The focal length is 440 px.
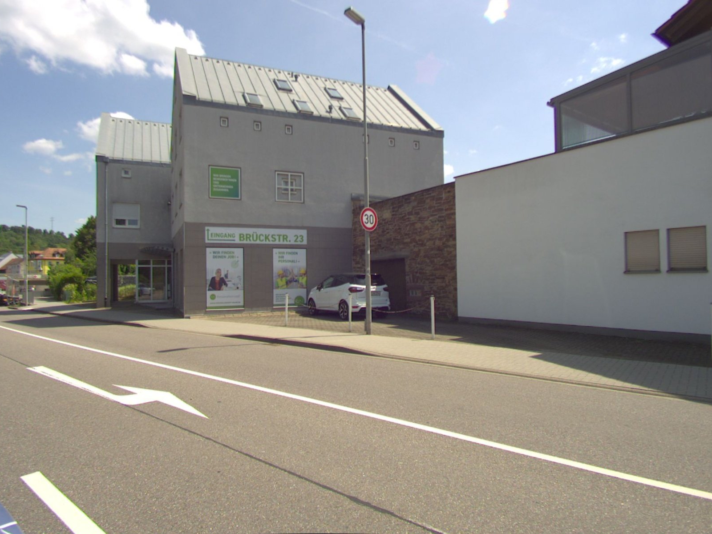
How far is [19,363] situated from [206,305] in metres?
9.34

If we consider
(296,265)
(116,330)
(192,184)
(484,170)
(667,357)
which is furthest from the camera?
(296,265)

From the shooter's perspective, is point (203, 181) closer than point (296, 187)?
Yes

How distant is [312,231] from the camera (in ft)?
63.3

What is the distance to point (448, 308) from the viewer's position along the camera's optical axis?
1540 cm

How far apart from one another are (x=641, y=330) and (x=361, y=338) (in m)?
6.24

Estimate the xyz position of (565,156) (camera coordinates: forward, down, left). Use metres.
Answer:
(11.67, -2.72, -5.28)

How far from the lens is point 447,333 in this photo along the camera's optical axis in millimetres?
12194

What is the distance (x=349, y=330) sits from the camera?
1203cm

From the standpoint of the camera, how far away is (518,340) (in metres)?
10.6

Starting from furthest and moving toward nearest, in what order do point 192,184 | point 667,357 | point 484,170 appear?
1. point 192,184
2. point 484,170
3. point 667,357

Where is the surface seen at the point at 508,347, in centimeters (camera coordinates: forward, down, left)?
(952, 163, -316)

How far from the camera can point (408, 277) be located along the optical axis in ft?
55.9

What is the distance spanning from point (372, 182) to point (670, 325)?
13.3m

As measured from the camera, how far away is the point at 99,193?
2472 centimetres

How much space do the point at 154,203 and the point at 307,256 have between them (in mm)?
12625

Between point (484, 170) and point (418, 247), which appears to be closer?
point (484, 170)

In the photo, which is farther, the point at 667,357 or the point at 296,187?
the point at 296,187

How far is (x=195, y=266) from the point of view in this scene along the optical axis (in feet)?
55.9

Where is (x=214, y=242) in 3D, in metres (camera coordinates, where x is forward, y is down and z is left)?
(17.40, -0.97, 5.67)

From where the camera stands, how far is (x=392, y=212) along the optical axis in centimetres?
1775

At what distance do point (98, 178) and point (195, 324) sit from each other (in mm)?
14872

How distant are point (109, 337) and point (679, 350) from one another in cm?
1373
